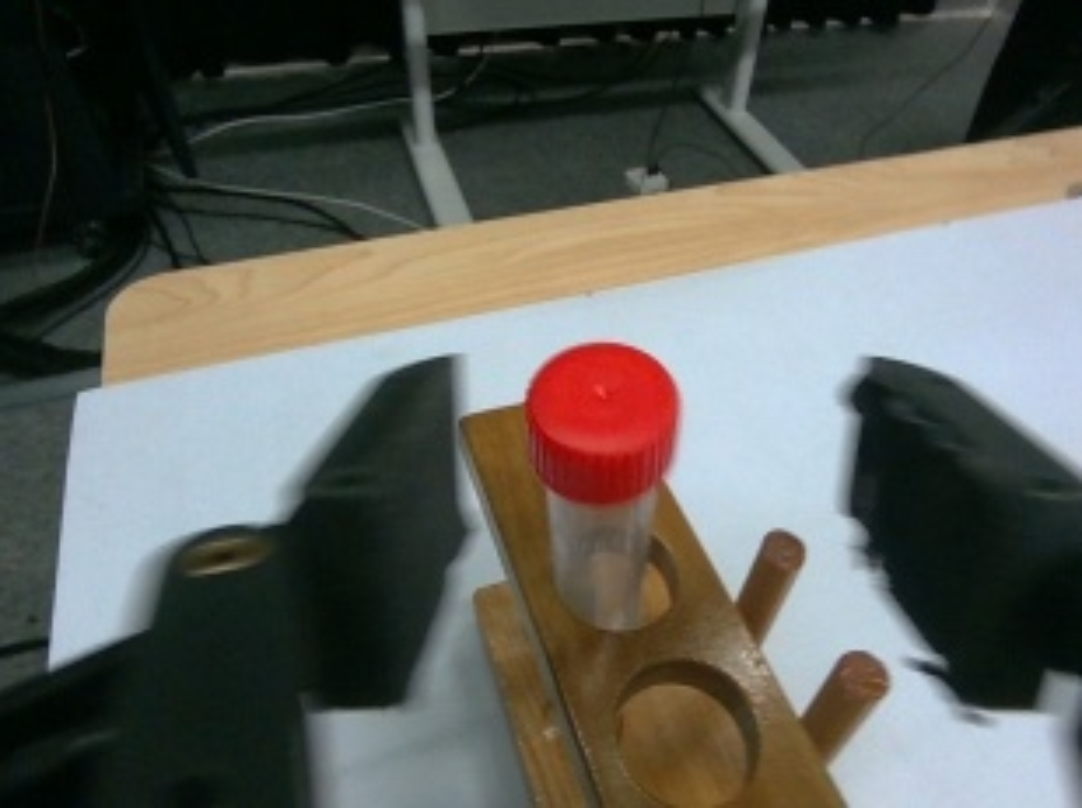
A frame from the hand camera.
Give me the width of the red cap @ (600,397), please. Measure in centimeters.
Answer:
Roughly 1.9 cm.
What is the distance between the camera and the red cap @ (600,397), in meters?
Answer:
Roughly 0.102 m.
